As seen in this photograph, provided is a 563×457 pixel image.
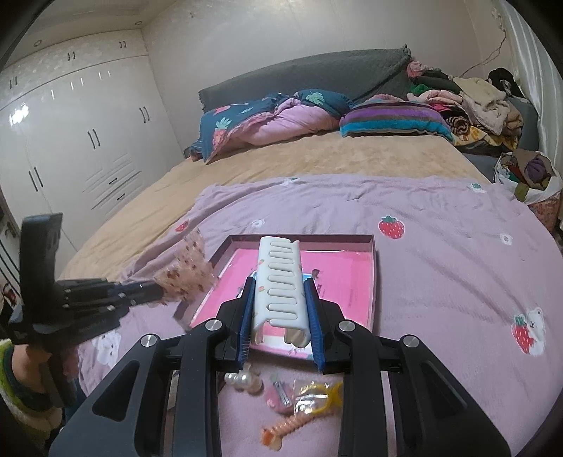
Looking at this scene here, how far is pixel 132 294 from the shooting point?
0.169 meters

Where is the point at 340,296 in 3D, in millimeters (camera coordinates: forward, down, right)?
(316, 101, 94)

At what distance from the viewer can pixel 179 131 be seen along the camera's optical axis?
2.515 m

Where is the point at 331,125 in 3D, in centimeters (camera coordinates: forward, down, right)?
(115.6, -62.9, 31.4)

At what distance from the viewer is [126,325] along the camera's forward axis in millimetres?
354

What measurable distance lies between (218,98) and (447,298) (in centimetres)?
243.0

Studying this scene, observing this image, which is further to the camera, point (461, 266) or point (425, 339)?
point (461, 266)

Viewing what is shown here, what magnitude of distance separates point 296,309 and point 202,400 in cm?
6.5

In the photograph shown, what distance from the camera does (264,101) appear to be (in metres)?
1.214

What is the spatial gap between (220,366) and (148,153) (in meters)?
2.840

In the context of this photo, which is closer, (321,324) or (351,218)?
(321,324)

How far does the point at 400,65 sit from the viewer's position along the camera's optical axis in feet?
3.972

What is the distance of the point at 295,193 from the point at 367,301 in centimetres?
39.1

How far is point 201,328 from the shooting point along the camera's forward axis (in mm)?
72

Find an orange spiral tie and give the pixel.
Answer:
[289,427]

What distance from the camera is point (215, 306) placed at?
1.193ft

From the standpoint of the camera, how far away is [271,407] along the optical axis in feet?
0.610

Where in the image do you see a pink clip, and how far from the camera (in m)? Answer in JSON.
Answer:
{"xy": [278, 397], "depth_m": 0.190}

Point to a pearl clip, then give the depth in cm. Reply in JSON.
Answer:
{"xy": [243, 381], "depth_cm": 21.4}

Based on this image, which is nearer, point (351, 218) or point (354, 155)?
point (351, 218)
